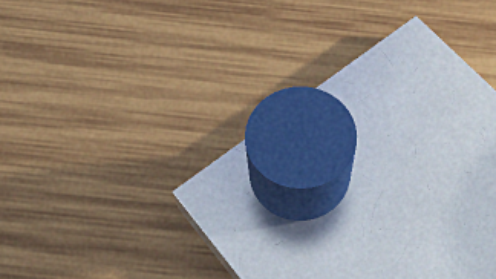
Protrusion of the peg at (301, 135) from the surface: 4.4 cm
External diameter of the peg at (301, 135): 5.2 cm
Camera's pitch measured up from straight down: 25°
